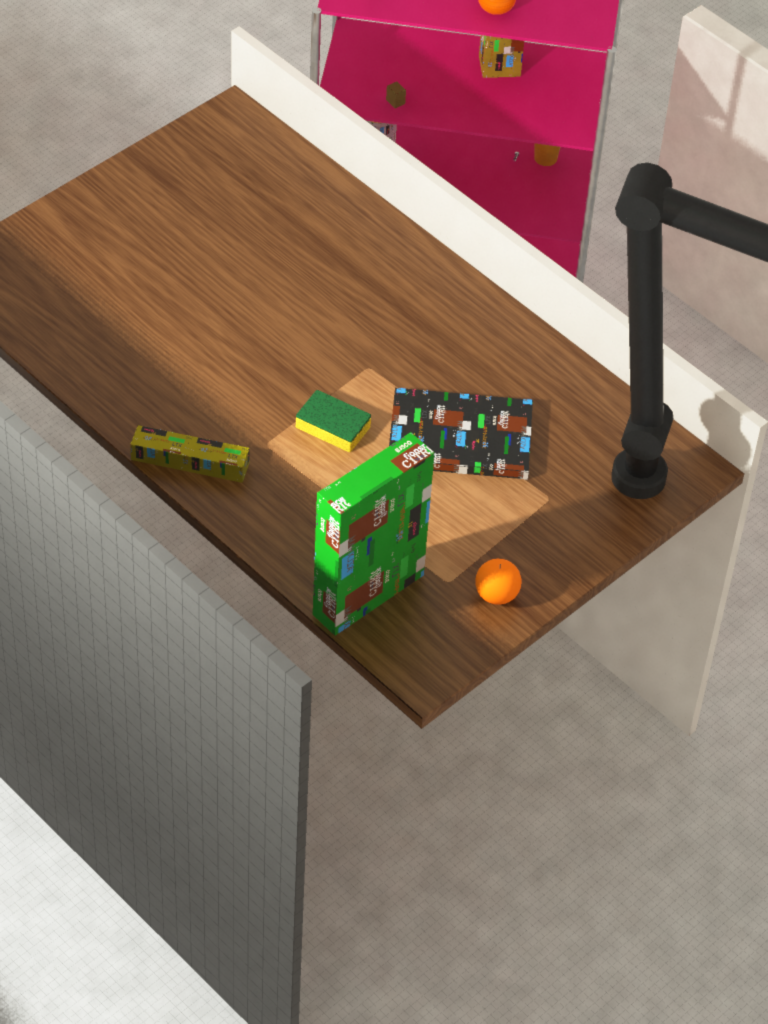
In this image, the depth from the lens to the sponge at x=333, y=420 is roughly 4.49 meters.
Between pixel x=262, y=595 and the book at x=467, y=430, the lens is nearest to the book at x=467, y=430.
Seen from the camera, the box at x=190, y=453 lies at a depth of 4.42 meters.
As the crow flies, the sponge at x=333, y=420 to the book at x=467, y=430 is 0.23 meters.
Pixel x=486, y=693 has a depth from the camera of 5.14 meters.
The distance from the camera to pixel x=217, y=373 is 4.59 meters.
